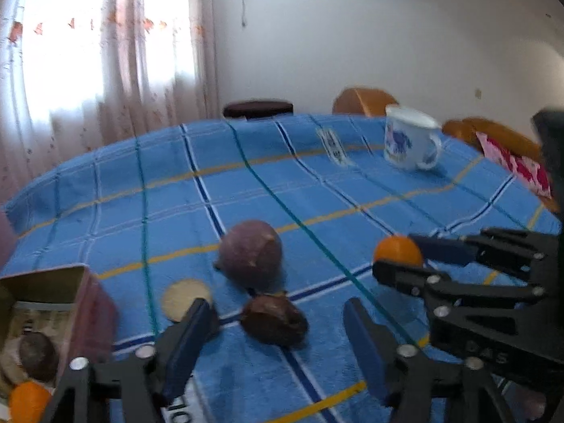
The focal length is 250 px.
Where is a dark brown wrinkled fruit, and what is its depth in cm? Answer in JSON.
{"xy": [271, 319], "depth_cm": 13.1}
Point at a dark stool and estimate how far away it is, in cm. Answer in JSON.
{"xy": [246, 108], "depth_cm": 180.1}
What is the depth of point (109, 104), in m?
0.939
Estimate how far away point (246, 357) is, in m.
0.143
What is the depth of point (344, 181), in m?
0.325
